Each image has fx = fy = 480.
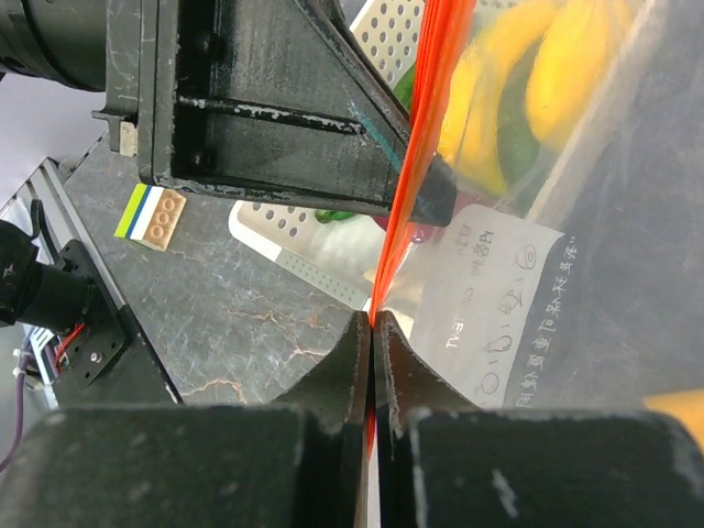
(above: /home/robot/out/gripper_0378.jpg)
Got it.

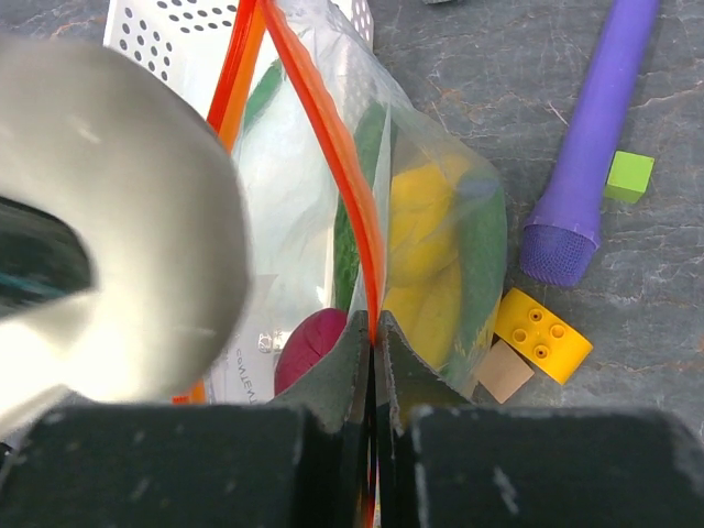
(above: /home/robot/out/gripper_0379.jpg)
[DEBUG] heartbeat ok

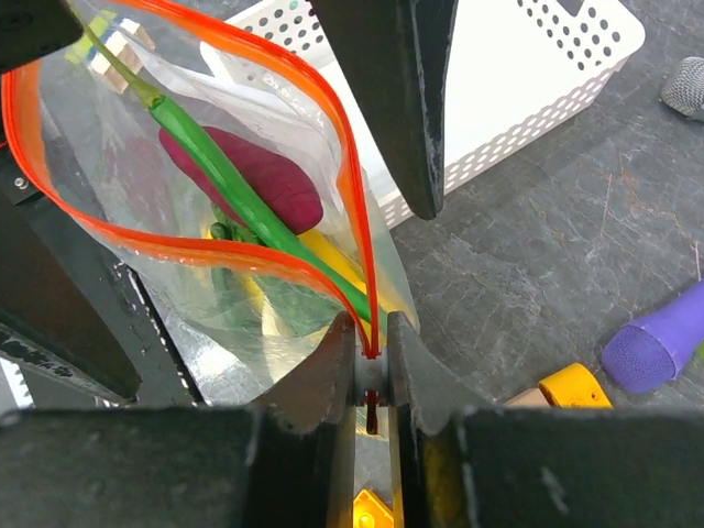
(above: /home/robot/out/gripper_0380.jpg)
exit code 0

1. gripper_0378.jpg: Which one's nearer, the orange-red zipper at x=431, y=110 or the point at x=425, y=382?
The point at x=425, y=382.
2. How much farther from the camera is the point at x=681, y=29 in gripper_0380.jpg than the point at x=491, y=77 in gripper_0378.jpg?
12.4 cm.
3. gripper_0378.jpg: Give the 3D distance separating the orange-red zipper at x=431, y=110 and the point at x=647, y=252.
23.2 cm.
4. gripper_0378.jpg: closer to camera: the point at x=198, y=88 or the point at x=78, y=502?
The point at x=78, y=502.
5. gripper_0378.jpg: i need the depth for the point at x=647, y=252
29.0 cm.
